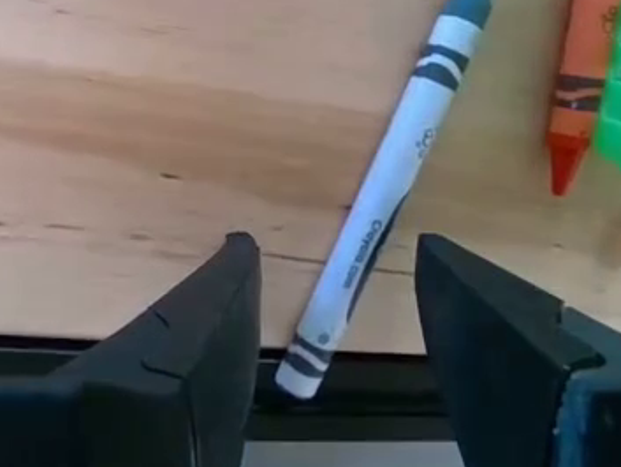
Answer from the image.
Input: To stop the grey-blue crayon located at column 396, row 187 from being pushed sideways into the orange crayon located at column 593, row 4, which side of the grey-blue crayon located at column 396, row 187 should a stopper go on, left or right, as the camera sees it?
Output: right
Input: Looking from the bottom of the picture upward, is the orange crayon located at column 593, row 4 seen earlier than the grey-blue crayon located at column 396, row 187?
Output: no
